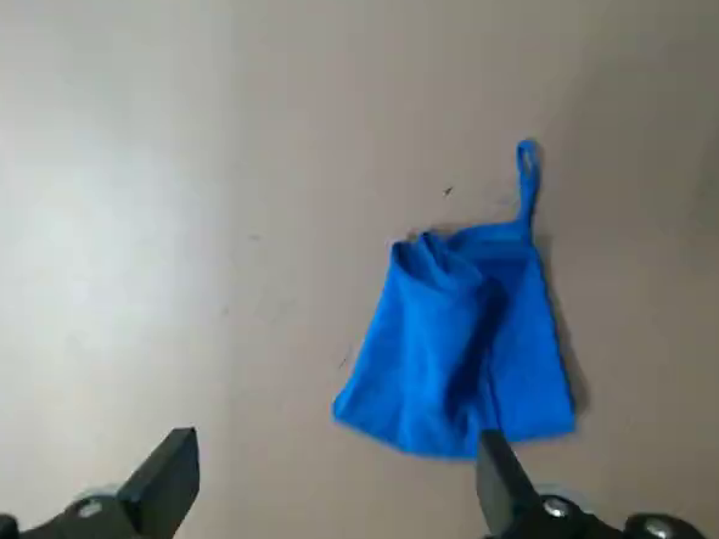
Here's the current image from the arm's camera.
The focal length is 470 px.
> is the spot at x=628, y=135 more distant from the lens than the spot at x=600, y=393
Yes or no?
No.
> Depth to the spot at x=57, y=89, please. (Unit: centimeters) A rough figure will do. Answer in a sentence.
Its depth is about 29 centimetres.
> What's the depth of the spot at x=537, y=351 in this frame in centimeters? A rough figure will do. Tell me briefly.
Depth: 31 centimetres.
